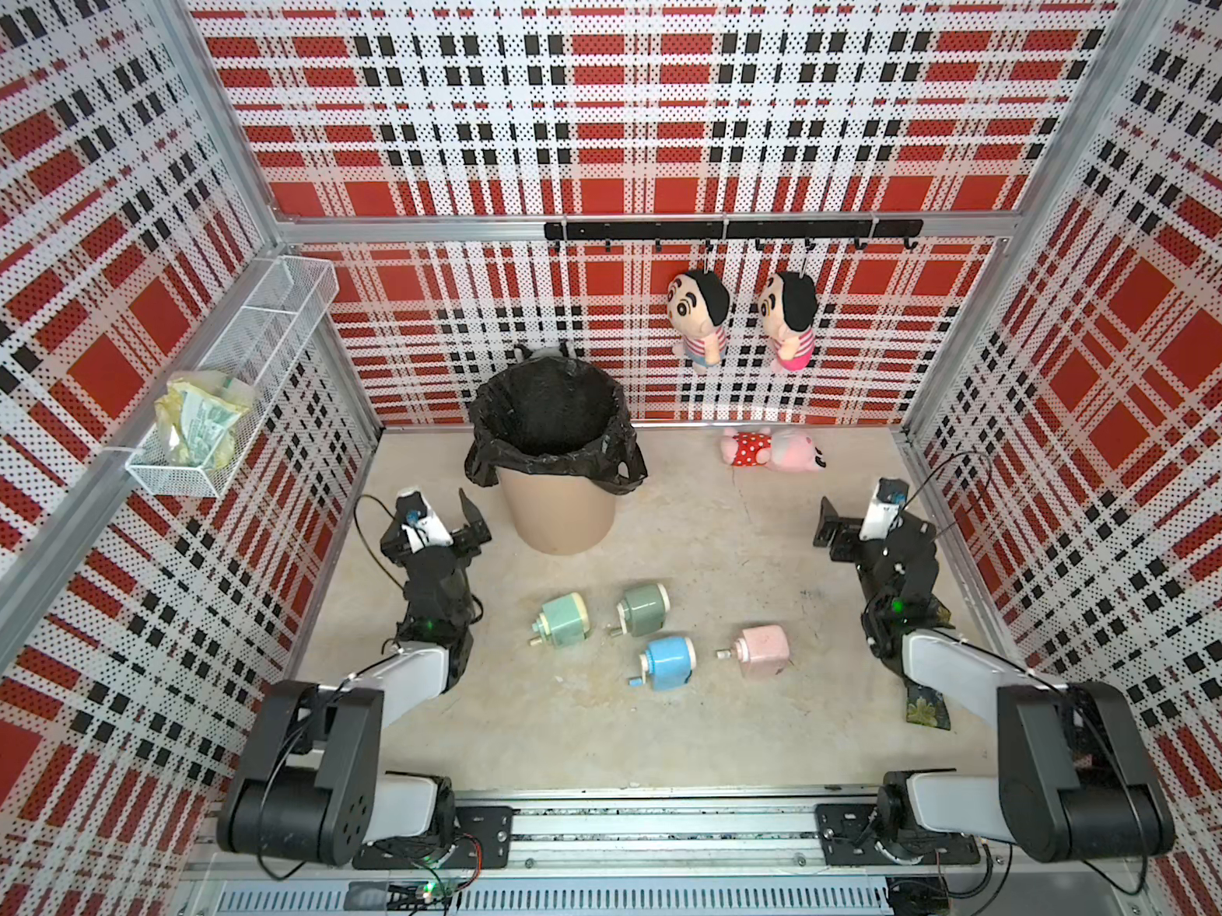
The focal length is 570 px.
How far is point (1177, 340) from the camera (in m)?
0.69
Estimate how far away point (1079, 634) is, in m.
0.84
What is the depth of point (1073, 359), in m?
0.84
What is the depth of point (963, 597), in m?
0.99
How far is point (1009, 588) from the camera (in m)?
0.99
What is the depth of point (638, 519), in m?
1.09
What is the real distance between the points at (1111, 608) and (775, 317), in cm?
63.0
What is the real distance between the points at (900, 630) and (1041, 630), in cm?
44.2
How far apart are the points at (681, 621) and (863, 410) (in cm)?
65.9
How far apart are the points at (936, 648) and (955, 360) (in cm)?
70.7
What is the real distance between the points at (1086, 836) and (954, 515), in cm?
82.0
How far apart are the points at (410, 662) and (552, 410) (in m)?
0.52
